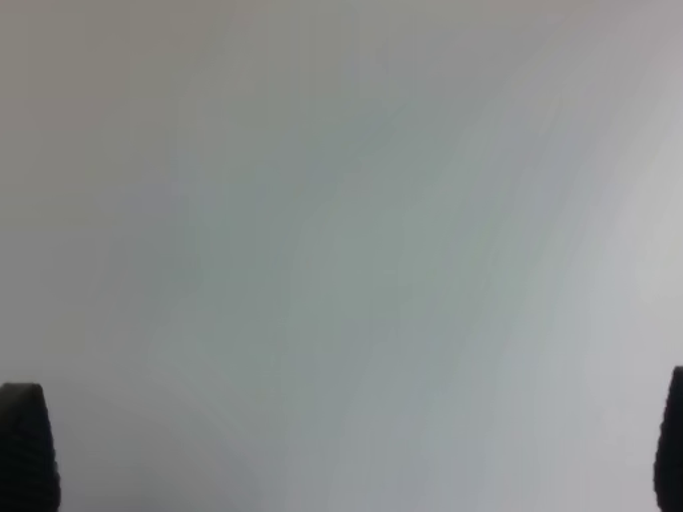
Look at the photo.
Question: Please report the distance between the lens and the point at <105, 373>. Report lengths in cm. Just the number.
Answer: 34.2

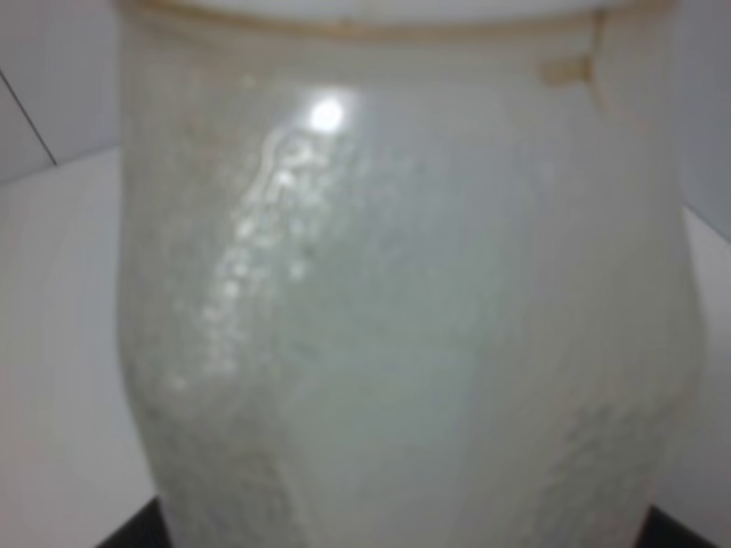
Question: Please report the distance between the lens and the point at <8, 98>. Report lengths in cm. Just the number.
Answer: 48.7

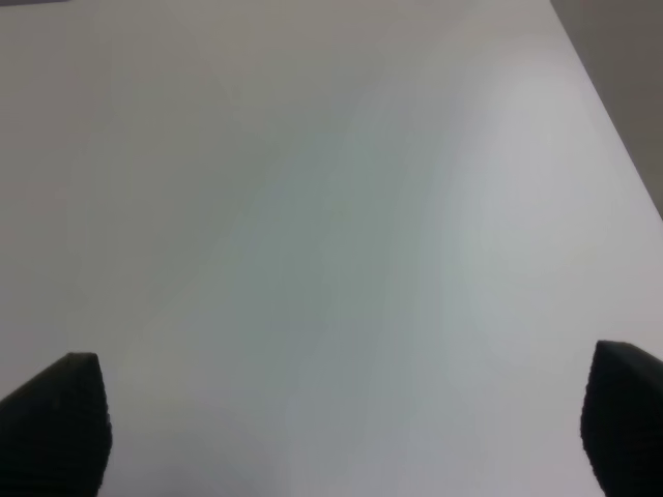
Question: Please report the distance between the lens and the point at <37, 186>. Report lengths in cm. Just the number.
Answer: 41.2

